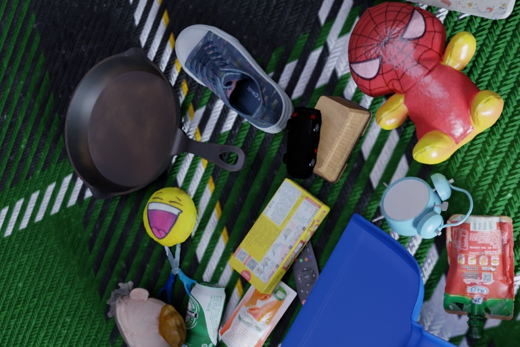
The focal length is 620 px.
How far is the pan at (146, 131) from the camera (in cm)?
98.5
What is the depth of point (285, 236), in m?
0.865
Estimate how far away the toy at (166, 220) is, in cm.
96.9
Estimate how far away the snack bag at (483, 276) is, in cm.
76.4
